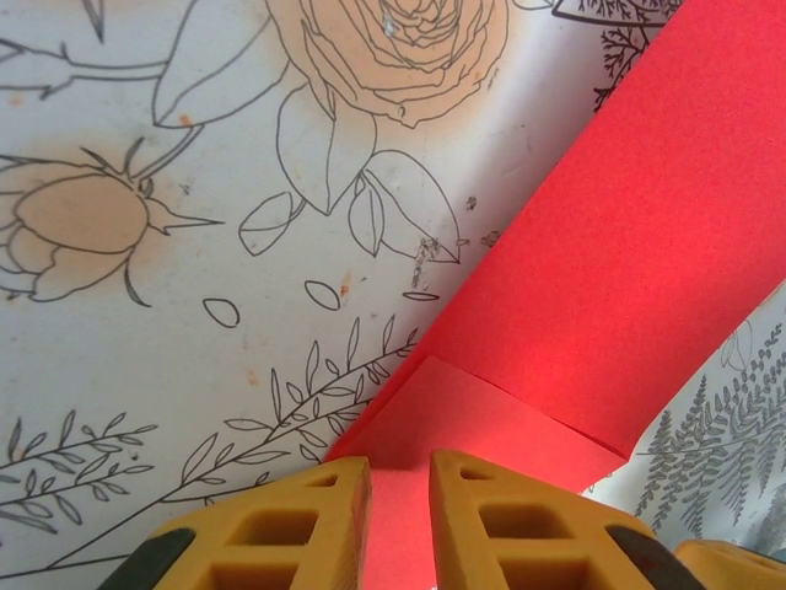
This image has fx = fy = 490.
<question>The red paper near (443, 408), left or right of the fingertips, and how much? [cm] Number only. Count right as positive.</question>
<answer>0.9</answer>
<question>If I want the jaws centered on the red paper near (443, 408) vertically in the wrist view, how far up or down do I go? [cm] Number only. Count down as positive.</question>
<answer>-1.1</answer>
